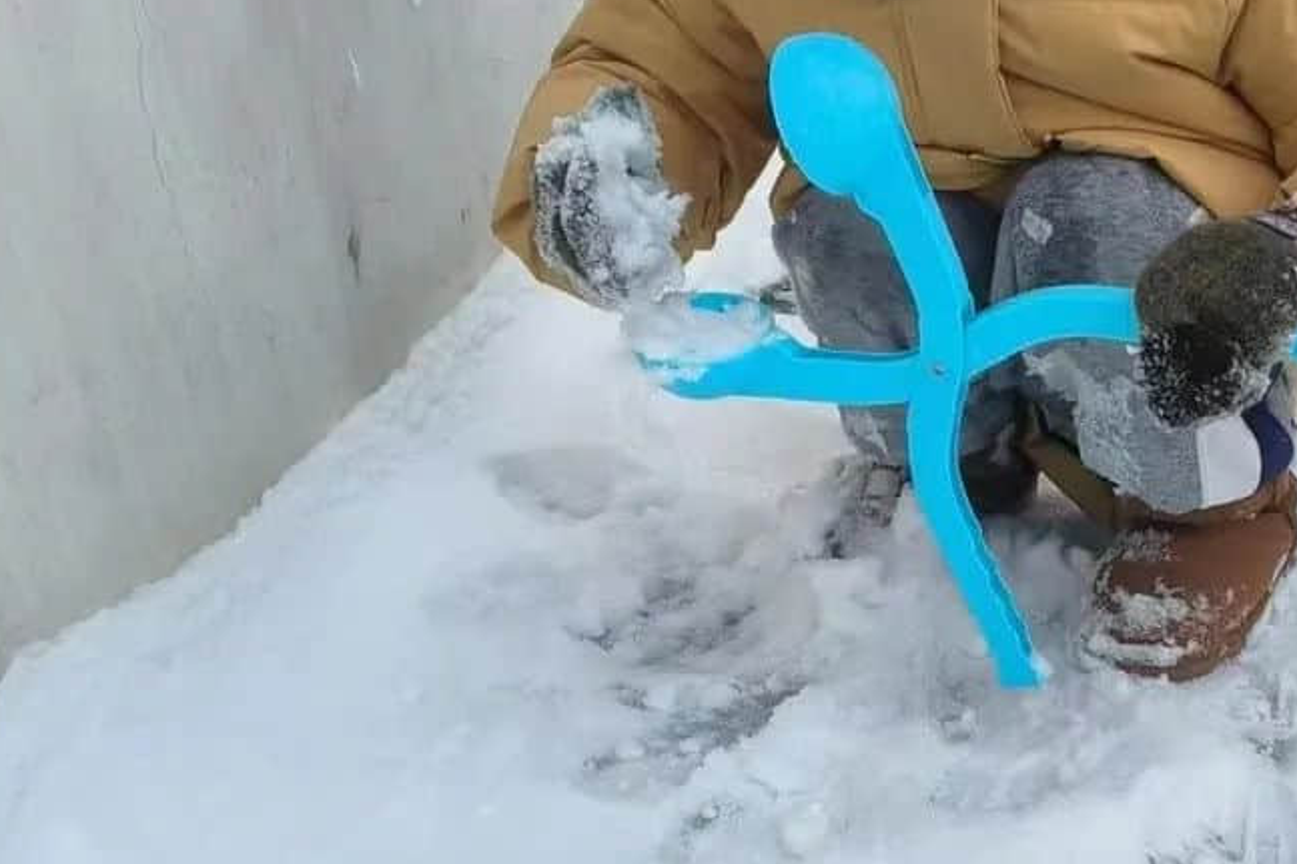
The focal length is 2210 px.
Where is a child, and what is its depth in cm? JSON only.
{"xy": [1041, 15], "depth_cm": 97.5}
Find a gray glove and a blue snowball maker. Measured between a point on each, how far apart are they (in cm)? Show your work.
Gray glove: at (608, 203), depth ≈ 99.0 cm
Blue snowball maker: at (953, 329), depth ≈ 97.3 cm
Offset across the image ≈ 16.6 cm
Depth offset = 99.0 − 97.3 = 1.7 cm
Straight-line distance = √(offset across the image² + depth offset²) = √(16.6² + 1.7²) = 16.7 cm
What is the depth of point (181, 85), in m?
1.068
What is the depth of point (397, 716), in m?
1.027
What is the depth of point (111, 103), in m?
1.016
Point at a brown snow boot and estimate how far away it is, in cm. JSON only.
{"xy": [1189, 580], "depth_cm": 103.3}
